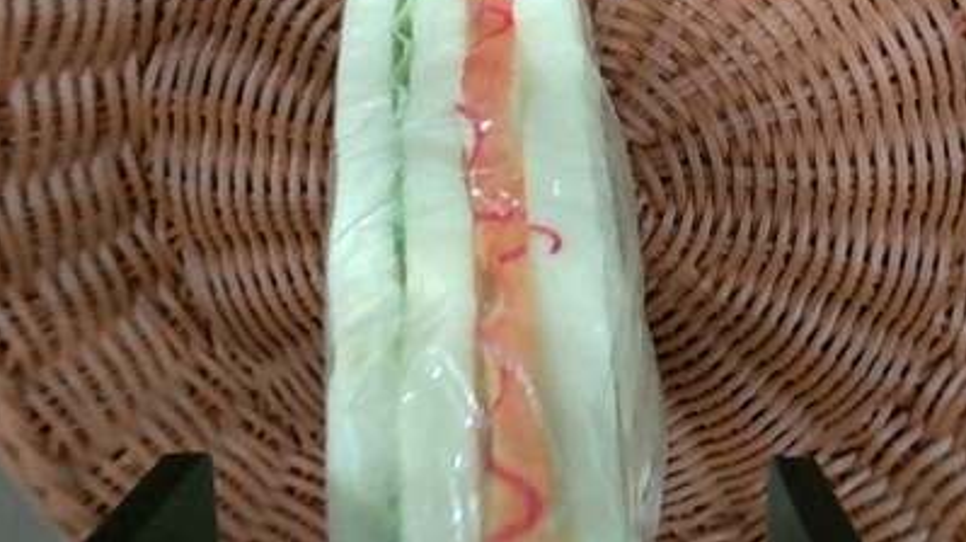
Input: by how far is the sandwich at (485, 303) above or below the gripper axis in the wrist cam image
Report lengths in m. Return JSON. Use signs: + is up.
Output: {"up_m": 0.031}
Input: Looking at the wrist feed, should the fingers be moved up or down to point at the basket at (950, 61)? Return JSON.
Output: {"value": "up"}
Input: How far across, left or right, is the basket at (950, 61) from the jaws? Report lengths in m. Return JSON. Positive means right.
Output: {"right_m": 0.104}
Input: What's the along-axis gap between the gripper tips and the basket at (950, 61)? Report lengths in m. Return JSON.
Output: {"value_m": 0.073}
